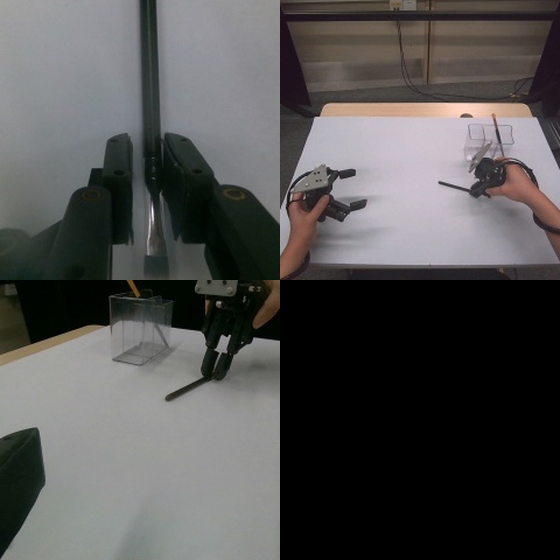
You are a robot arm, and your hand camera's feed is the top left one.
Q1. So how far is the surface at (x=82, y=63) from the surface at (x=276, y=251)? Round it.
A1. 4 inches

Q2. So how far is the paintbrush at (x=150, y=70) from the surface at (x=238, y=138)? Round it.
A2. 2 inches

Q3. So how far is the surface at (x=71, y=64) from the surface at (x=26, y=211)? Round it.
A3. 3 inches

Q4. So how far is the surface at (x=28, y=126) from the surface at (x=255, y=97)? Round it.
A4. 4 inches

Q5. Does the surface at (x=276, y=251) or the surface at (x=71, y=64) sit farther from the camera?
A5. the surface at (x=71, y=64)

